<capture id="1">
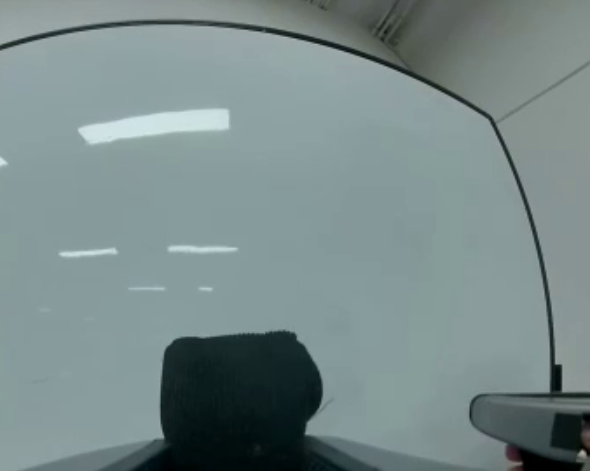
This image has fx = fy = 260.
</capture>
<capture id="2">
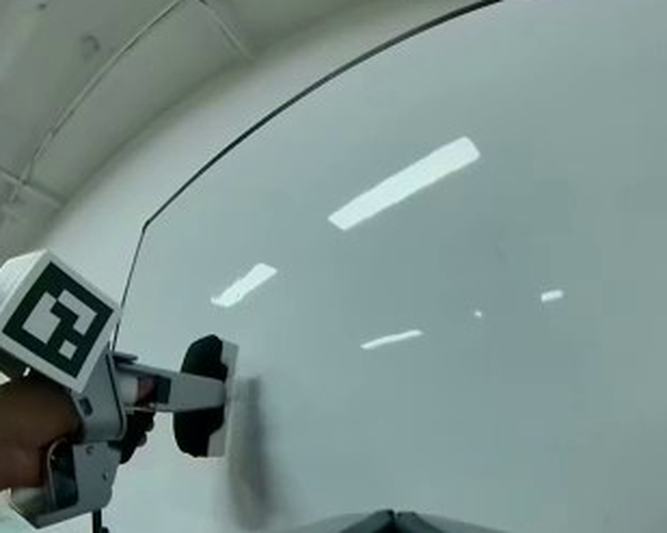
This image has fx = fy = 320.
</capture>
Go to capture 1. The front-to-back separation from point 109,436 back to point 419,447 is 2.8 in.
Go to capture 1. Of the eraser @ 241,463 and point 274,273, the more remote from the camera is point 274,273.
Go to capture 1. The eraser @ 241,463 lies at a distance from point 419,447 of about 11.4 in.
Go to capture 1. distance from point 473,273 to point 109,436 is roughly 20.0 in
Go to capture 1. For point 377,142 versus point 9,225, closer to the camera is point 9,225.
